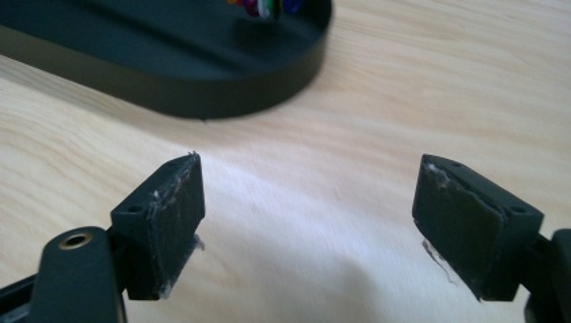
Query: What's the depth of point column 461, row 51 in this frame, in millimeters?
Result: 220 mm
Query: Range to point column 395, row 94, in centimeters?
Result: 18.7 cm
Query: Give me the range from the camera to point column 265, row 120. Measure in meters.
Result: 0.169 m
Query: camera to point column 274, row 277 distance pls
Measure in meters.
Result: 0.123 m
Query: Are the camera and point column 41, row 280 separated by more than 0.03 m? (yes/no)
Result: Yes
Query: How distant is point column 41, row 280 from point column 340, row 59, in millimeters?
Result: 198 mm
